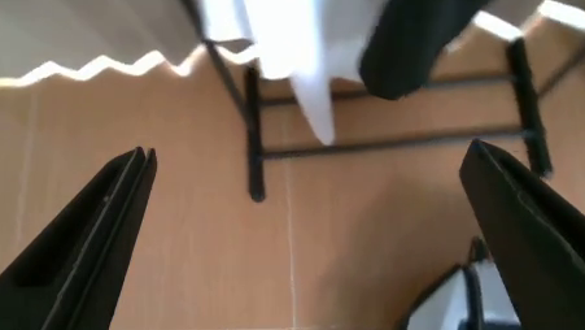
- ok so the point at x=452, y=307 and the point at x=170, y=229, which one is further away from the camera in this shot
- the point at x=170, y=229
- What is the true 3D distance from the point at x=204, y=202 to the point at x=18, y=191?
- 620mm
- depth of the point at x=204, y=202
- 1199mm
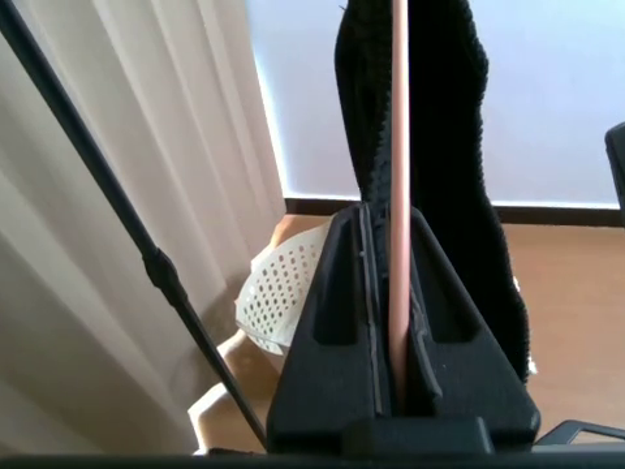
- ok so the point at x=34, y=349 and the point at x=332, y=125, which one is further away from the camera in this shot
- the point at x=332, y=125
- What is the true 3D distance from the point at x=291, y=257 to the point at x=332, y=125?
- 428mm
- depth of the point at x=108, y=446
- 851mm
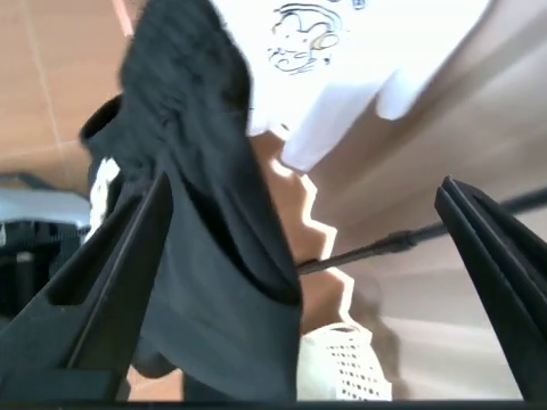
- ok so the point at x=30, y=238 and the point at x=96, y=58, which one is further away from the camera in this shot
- the point at x=96, y=58
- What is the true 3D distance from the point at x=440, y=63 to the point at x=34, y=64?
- 1281mm
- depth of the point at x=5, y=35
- 1226mm
